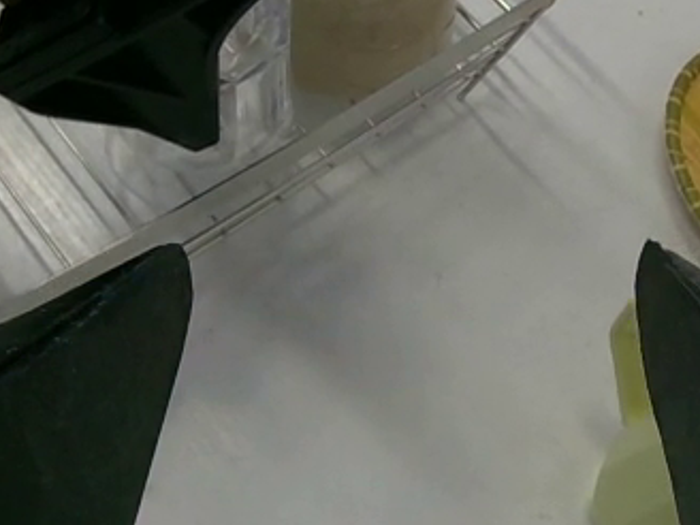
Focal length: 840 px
Depth estimate for the spot at x=656, y=389, please. A rough figure will do. Reply in plain English.

As far as I can tell, the spot at x=656, y=389 is 13 cm from the camera.

Depth estimate for the spot at x=632, y=88, please. A rough figure will do. Reply in plain English.

Seen from the camera, the spot at x=632, y=88 lies at a depth of 47 cm.

Looking at this photo, what's the depth of the spot at x=331, y=80? A rough figure will do. Reply in plain English.

Seen from the camera, the spot at x=331, y=80 lies at a depth of 39 cm.

What's the z-distance of the pale green mug at x=649, y=508 from the camera? A rough figure will do. Reply in plain English.

The pale green mug at x=649, y=508 sits 30 cm from the camera.

The spot at x=184, y=434: less than 20 cm from camera? Answer yes or no.

No

If I'm looking through this camera, how far away is the spot at x=184, y=304? A rough figure will do. Reply in plain English.

The spot at x=184, y=304 has a depth from the camera of 15 cm.

